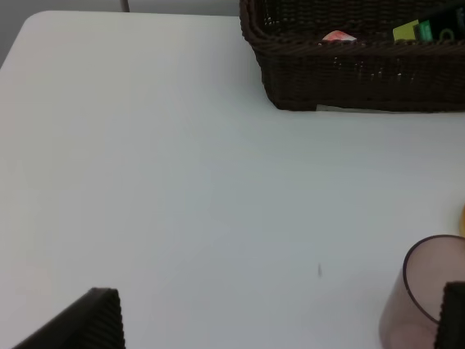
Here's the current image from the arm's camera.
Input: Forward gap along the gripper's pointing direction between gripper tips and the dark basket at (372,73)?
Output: Along the gripper's pointing direction, the dark basket at (372,73) lies ahead of the fingertips by 15.5 inches.
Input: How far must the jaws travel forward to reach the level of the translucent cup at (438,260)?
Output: Looking down the gripper's axis, the fingertips are behind the translucent cup at (438,260) by 7.3 inches.
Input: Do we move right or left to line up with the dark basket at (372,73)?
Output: To center on the dark basket at (372,73), the arm must translate right.
